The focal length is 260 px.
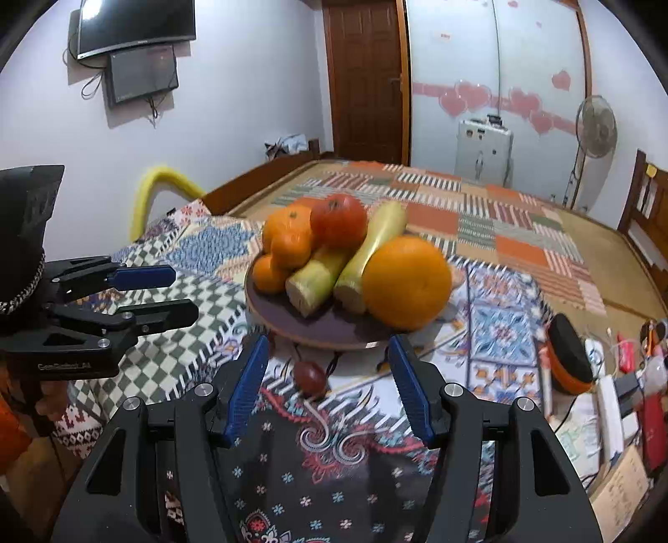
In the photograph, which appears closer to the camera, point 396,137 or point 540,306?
point 540,306

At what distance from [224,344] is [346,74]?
287.7 cm

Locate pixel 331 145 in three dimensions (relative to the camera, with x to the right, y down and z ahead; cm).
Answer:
(5.5, -150.5, 267.7)

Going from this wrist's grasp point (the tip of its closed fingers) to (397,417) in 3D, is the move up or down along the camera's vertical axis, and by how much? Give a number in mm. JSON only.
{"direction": "down", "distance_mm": 56}

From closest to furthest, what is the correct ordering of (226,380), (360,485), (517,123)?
1. (226,380)
2. (360,485)
3. (517,123)

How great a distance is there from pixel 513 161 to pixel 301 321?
210.0 centimetres

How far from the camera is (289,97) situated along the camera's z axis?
6.184 ft

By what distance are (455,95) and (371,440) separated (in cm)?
211.9

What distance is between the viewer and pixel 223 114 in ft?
4.41

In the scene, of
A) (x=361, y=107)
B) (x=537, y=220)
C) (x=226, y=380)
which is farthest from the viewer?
(x=361, y=107)

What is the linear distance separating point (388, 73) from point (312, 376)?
2758mm

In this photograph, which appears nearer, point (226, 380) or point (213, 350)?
point (226, 380)

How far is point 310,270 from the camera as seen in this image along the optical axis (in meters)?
0.21

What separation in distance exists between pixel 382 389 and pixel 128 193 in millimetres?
1375

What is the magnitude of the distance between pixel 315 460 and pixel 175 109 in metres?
1.59

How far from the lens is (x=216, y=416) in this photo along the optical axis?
6.4cm

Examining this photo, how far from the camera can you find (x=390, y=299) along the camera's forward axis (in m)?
0.16

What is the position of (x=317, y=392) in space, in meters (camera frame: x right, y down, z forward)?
(-0.006, 0.076, 0.160)

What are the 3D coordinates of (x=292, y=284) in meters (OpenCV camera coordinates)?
(-0.027, 0.005, 0.202)

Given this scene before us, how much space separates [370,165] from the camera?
121.4 centimetres

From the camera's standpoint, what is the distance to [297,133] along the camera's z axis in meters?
2.16

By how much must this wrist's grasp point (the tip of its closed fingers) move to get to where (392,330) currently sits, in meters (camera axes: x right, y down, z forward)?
(0.046, 0.002, 0.049)

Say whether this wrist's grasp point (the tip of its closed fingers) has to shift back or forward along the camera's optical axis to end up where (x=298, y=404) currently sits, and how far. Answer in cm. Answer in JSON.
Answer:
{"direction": "forward", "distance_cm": 3.1}

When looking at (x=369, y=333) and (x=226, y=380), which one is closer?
(x=226, y=380)

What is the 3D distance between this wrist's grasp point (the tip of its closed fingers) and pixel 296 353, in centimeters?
7.4

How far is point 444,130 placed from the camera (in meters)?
1.59

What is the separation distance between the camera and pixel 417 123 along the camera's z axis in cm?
166.2
